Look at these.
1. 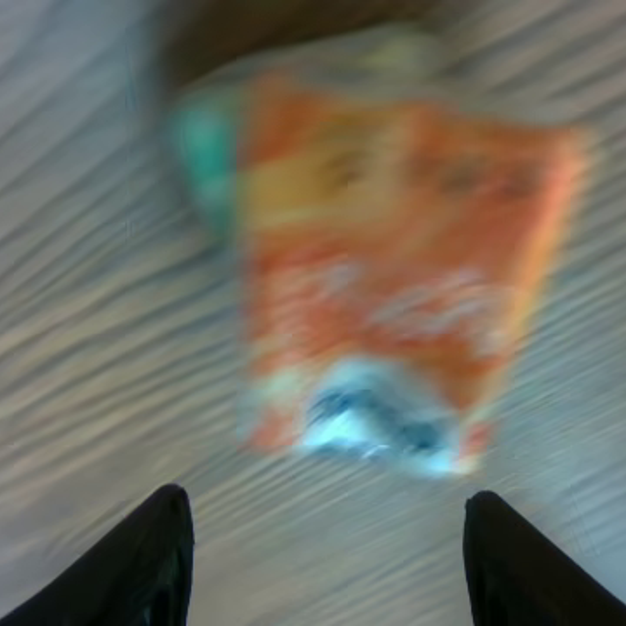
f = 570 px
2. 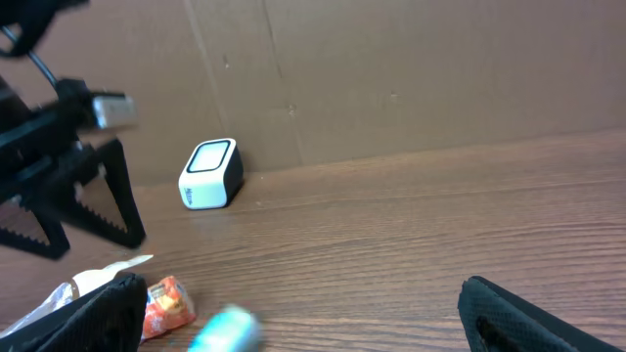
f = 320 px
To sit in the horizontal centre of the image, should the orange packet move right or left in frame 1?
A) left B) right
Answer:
A) left
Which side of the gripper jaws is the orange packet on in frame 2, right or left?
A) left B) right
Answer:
A) left
